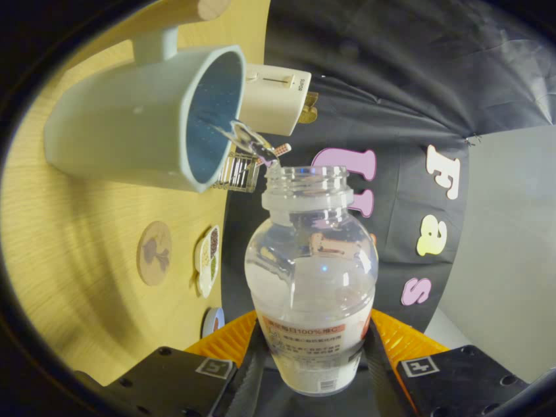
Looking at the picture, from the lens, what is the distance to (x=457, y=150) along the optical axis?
1.00 metres

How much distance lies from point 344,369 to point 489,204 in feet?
5.43

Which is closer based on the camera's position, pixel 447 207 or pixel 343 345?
pixel 343 345

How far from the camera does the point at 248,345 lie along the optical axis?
0.287ft

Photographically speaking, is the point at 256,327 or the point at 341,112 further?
the point at 341,112

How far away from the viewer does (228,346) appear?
85mm

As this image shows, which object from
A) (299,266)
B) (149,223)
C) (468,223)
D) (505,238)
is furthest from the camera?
(468,223)

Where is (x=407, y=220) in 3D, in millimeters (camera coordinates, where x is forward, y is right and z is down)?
(928, 634, 58)

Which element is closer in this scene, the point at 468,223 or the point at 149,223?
the point at 149,223

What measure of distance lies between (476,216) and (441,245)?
514 mm

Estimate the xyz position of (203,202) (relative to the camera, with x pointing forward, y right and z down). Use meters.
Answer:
(0.394, -0.142, -0.015)

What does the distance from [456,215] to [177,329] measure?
147.9 cm

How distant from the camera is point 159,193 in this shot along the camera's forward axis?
228 millimetres

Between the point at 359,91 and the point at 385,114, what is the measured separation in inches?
7.64

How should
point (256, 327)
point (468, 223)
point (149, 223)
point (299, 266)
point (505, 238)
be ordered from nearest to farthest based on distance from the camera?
point (299, 266), point (256, 327), point (149, 223), point (505, 238), point (468, 223)

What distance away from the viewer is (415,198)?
939mm

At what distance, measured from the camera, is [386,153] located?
0.91m

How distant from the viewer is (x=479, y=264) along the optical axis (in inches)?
39.65

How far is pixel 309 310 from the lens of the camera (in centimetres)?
7.9

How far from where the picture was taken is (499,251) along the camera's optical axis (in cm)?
85.3

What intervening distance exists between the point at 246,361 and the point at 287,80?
0.45 m

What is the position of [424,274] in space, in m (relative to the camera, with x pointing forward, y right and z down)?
(0.954, 0.806, 0.423)

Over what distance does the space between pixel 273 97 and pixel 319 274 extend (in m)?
0.38
